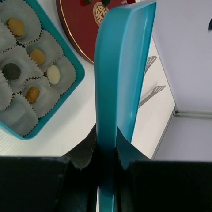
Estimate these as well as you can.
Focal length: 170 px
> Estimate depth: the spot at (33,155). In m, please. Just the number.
0.349
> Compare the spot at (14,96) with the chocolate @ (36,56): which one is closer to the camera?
spot at (14,96)
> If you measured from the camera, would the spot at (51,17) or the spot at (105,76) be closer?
spot at (105,76)
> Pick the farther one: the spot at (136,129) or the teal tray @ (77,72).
spot at (136,129)
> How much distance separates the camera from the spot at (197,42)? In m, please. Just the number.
0.624
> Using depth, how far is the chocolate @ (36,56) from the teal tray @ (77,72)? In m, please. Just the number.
0.087
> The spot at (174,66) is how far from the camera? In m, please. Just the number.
0.747
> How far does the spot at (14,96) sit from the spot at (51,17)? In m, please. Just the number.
0.193
